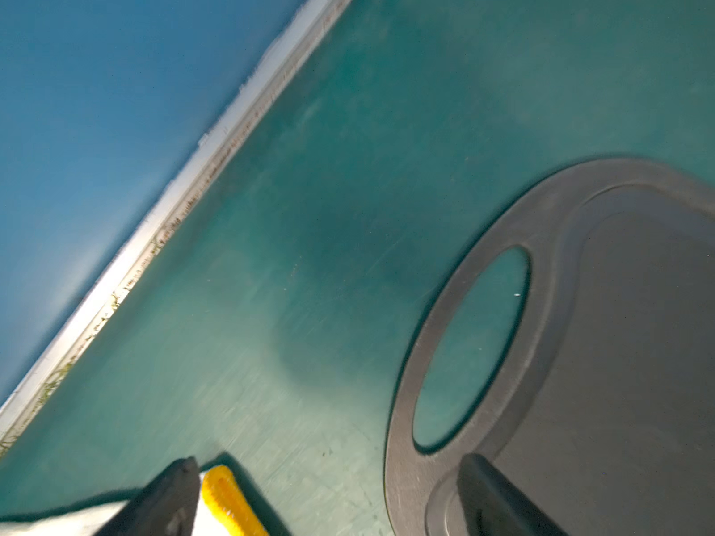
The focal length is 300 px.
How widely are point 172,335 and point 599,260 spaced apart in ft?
0.672

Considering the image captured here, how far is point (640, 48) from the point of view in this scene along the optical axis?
0.148 metres

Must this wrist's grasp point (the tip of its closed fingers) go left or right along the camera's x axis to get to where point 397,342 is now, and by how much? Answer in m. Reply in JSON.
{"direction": "right", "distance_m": 0.027}

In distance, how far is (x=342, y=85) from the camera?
0.143 meters

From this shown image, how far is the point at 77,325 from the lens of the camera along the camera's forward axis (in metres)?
0.139

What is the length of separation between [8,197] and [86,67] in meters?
0.072

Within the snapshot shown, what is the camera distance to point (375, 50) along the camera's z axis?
14.4 centimetres

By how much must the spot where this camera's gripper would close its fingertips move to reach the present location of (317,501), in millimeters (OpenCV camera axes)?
(-12, 55, 51)

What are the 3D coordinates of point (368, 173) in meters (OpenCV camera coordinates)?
(0.004, -0.041, 0.144)

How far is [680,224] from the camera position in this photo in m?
0.149

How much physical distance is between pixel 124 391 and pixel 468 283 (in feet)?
0.582

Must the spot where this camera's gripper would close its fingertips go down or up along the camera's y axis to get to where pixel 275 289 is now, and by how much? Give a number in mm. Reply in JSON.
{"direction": "up", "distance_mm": 44}

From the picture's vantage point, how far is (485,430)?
0.146m

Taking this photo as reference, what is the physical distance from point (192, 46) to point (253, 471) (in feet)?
0.640

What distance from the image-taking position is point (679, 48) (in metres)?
0.149

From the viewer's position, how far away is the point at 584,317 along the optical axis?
147 mm

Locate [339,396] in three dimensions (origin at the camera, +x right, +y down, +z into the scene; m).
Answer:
(-0.009, 0.059, 0.143)

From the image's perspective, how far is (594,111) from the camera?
0.147 meters

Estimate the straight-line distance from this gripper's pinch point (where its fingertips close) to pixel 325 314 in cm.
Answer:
6.0

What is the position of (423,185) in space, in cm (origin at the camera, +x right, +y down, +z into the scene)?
(3.0, -3.5, 14.4)

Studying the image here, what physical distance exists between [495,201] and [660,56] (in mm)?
91

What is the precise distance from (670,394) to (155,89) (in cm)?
27.5
